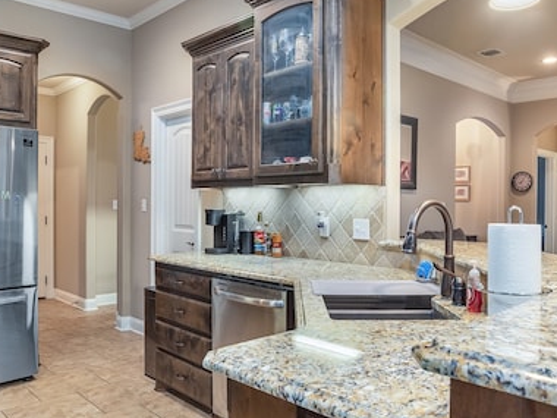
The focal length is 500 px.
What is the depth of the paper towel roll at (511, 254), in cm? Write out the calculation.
Edges: (515, 223), (515, 295)
Real size ≈ 18.7 cm
Size in the image = 295 − 223 = 72 px
Distance = focal length × real size / size in the image = 500 × 18.7 / 72 = 129.9 cm
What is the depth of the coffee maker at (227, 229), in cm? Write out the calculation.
Edges: (223, 210), (223, 253)
Real size ≈ 32.1 cm
Size in the image = 253 − 210 = 43 px
Distance = focal length × real size / size in the image = 500 × 32.1 / 43 = 373.3 cm
